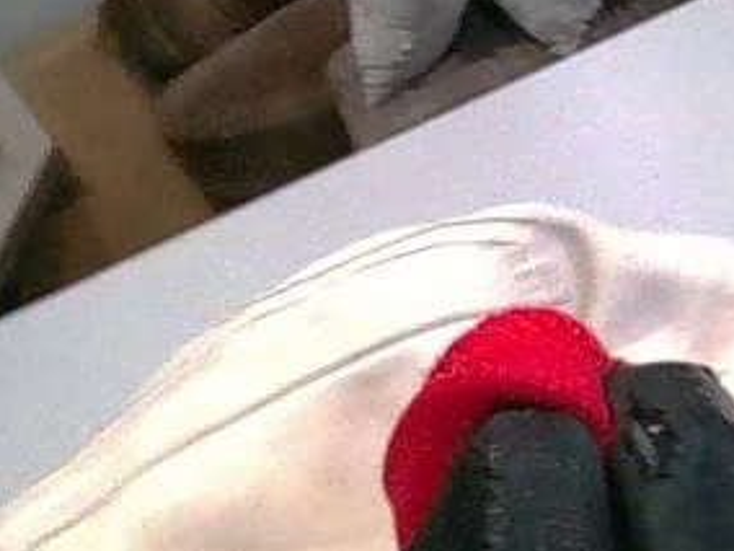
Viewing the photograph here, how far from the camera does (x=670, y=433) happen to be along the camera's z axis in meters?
0.076

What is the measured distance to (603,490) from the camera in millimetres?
72

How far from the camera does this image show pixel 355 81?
52.28 inches

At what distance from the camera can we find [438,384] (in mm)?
87

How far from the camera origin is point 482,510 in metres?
0.068

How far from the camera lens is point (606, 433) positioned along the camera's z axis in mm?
79

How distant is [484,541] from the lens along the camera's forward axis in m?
0.065

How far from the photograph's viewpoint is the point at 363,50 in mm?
1237
